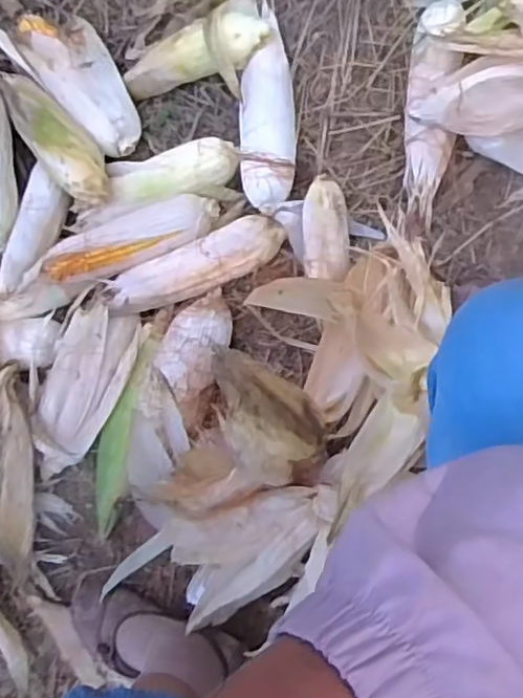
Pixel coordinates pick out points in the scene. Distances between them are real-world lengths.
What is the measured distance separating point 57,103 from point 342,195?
0.393 m

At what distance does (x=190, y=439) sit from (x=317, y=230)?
0.296 meters

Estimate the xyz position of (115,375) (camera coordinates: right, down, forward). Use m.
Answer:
(-0.185, 0.034, 0.838)

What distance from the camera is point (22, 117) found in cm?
87.1

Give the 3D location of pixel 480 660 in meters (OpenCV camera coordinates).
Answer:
(0.057, 0.081, 0.163)

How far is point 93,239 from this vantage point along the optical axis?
788 mm

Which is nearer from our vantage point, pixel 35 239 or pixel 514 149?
pixel 514 149

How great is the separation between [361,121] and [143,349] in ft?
1.285

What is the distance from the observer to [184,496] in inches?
27.77

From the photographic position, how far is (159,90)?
865mm

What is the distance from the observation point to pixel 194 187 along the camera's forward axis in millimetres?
816

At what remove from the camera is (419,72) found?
29.33 inches

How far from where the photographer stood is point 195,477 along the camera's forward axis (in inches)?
28.44

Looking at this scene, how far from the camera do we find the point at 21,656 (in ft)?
2.953

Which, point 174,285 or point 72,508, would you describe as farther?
point 72,508

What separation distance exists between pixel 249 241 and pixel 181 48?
0.803ft

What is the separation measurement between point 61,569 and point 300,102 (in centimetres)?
68.0

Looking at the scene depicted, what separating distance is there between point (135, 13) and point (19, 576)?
775 mm

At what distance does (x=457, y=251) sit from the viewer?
0.781m

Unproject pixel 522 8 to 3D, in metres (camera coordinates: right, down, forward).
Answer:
(0.262, -0.341, 0.650)
